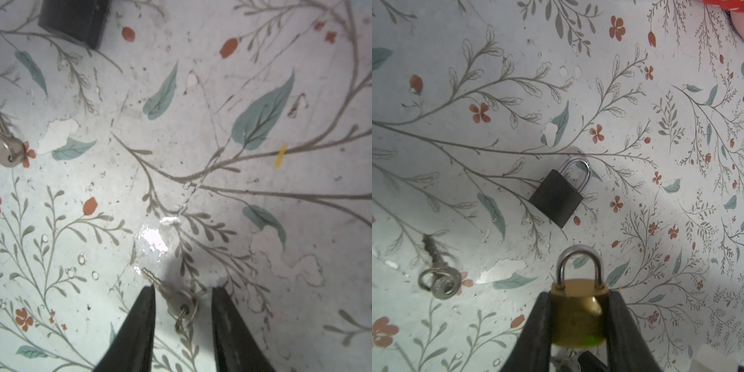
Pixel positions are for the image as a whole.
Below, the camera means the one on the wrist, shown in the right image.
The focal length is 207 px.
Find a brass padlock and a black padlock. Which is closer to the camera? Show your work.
Brass padlock: at (577, 317), depth ≈ 7.6 cm
Black padlock: at (556, 199), depth ≈ 14.9 cm
Compare the depths: 7.6 < 14.9
Closer: brass padlock
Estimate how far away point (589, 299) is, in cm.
8.4
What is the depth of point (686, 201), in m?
0.24
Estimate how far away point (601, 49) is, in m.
0.16
